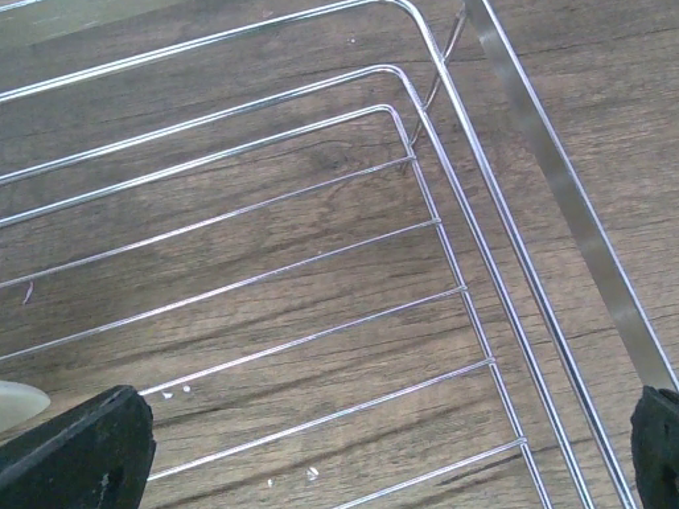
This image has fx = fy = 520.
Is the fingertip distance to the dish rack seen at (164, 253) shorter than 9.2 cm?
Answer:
No
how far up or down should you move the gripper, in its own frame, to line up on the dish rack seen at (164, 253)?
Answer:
Down by 3.8 cm
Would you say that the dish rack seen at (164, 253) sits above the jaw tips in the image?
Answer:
Yes
